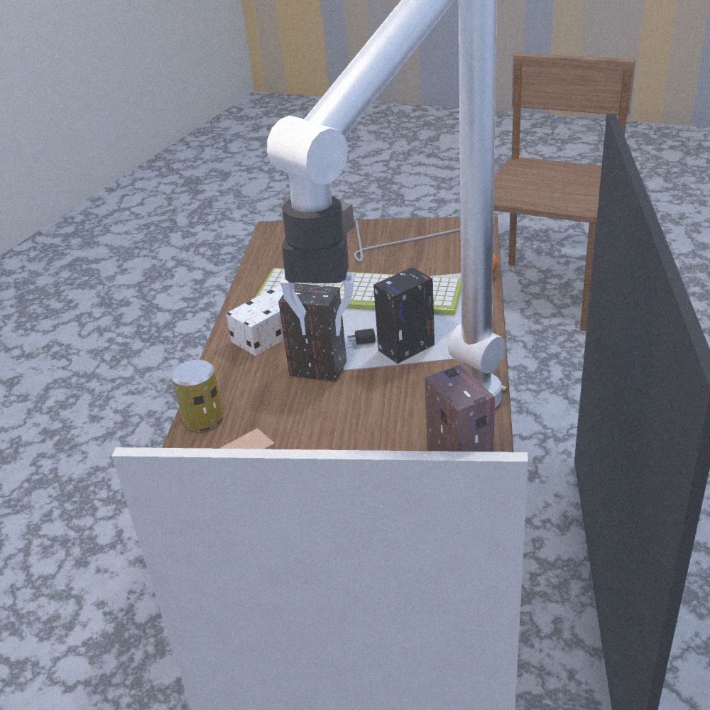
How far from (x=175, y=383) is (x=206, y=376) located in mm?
56

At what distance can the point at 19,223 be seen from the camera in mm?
4045

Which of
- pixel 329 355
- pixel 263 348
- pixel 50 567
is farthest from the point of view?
pixel 50 567

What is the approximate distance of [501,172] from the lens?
10.488 feet

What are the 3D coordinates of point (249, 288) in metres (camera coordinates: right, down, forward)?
(-0.235, -0.148, 1.934)

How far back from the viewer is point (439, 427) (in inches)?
52.56

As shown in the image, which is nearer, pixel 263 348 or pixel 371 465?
pixel 371 465

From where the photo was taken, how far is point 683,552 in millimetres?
1314

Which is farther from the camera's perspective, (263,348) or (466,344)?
(263,348)

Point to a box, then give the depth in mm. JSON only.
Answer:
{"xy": [405, 314], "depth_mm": 1605}

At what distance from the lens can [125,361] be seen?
3.19 metres

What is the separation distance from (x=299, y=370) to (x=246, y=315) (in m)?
0.17

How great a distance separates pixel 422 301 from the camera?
5.307ft

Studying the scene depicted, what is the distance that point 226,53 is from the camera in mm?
5293

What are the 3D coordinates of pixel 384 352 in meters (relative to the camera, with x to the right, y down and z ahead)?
(0.057, -0.005, 1.675)

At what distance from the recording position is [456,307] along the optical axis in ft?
5.87

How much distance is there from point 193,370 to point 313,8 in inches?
166.19

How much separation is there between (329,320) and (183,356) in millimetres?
1748
